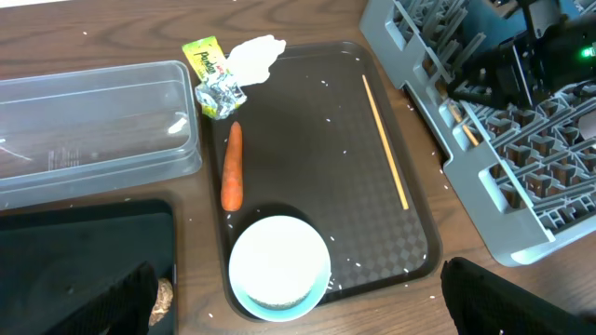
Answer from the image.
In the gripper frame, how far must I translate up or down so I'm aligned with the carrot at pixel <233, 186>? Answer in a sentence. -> The up/down move of the end effector in its own frame that lines it up with the carrot at pixel <233, 186> is 0.129 m down.
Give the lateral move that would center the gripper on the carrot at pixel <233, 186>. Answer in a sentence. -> Laterally, the carrot at pixel <233, 186> lies away from the gripper tips by 0.090 m to the left.
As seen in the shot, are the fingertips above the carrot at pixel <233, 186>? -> No.
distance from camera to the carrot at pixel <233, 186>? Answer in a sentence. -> In camera coordinates, the carrot at pixel <233, 186> has a depth of 0.406 m.
